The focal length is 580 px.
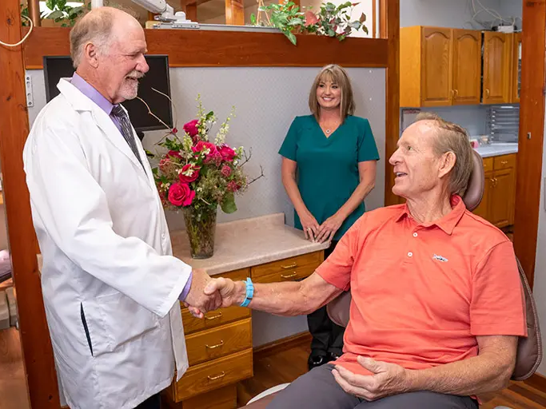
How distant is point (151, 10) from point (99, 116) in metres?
1.13

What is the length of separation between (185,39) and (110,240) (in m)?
1.47

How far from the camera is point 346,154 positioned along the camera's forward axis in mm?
2839

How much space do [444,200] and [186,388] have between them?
1314mm

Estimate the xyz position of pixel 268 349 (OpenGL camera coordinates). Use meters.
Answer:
(-0.03, -0.80, -3.17)

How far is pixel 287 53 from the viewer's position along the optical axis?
3.02m

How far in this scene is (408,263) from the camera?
5.37ft

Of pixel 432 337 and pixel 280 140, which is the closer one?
pixel 432 337

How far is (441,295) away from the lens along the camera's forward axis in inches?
61.6

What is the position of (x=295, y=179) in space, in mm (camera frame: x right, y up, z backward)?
(116, 131, -3006)

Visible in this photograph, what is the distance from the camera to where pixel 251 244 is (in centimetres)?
272

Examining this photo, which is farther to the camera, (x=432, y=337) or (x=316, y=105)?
(x=316, y=105)

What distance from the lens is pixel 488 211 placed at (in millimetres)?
5445

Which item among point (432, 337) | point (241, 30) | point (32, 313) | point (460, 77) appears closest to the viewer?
point (432, 337)

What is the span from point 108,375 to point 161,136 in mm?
1297

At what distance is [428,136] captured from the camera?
1.71 meters

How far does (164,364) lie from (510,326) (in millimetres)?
1018

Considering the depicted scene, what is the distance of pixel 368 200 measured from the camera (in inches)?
136

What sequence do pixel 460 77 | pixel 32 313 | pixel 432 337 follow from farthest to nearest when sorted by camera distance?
pixel 460 77 > pixel 32 313 > pixel 432 337

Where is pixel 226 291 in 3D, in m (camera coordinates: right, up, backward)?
(-0.14, -0.26, -1.70)

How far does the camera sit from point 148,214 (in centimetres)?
173

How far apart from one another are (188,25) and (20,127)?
0.91 m

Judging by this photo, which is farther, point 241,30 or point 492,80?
point 492,80
